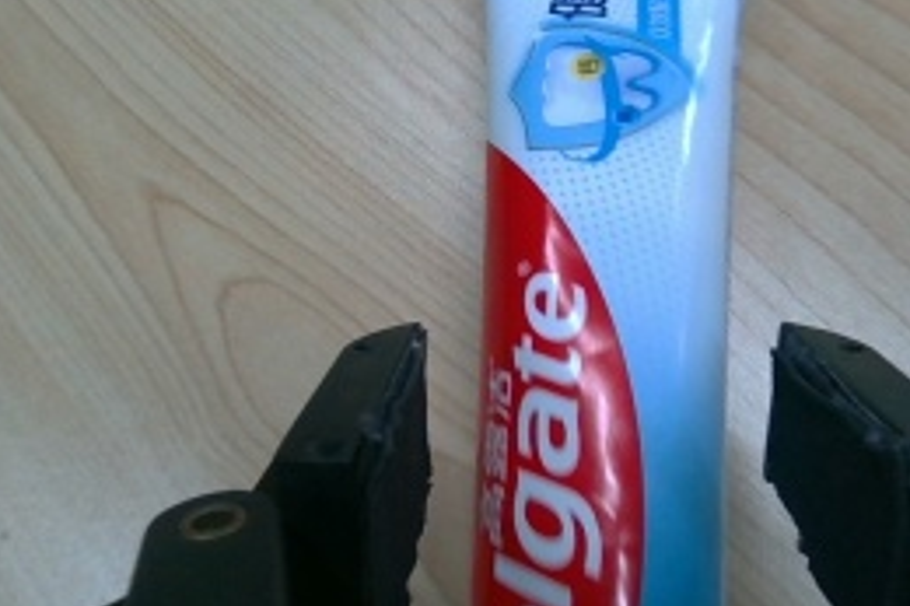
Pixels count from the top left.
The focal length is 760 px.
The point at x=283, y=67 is 0.0 inches above the tabletop.
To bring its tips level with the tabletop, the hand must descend 1.2 inches.
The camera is 5.5 inches above the tabletop.
